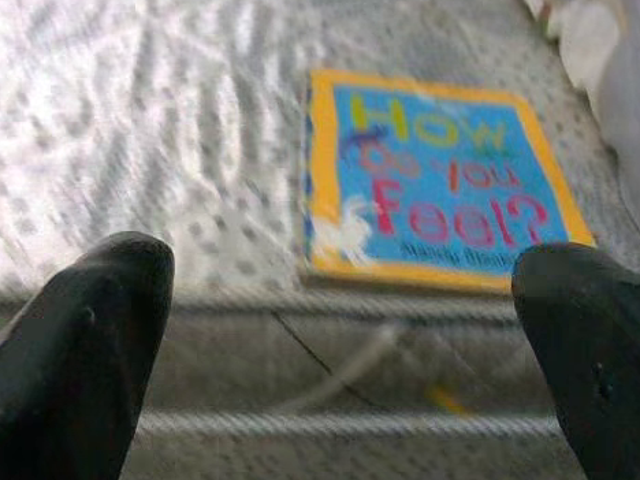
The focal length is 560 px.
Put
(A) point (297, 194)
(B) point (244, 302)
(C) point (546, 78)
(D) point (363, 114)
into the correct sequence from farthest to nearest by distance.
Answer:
1. (C) point (546, 78)
2. (D) point (363, 114)
3. (A) point (297, 194)
4. (B) point (244, 302)

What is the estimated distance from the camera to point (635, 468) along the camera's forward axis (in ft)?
0.228

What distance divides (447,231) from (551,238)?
0.061m

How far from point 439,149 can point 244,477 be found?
246mm

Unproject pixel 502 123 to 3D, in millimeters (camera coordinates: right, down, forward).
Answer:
(128, -81, 387)

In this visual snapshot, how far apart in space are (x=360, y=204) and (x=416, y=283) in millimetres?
59

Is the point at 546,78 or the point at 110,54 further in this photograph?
the point at 546,78

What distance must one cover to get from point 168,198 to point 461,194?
6.72 inches

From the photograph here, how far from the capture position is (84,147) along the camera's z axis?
0.331 m

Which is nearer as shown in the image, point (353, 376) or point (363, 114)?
point (353, 376)

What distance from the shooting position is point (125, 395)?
8.0 centimetres

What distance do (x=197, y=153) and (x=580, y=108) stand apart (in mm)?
299

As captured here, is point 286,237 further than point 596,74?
No

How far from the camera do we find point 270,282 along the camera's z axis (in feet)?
0.921

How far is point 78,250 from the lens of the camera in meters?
0.279

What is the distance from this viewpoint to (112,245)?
92 mm

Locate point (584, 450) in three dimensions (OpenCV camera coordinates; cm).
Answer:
(3.9, 3.1, 8.2)

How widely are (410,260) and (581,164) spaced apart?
17.8cm

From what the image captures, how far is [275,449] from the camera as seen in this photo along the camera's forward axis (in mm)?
320

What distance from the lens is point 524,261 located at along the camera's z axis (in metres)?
0.104

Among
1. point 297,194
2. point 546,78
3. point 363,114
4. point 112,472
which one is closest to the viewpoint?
point 112,472

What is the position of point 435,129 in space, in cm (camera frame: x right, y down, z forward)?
(7.8, -7.5, 37.3)

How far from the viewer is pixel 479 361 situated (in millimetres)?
289
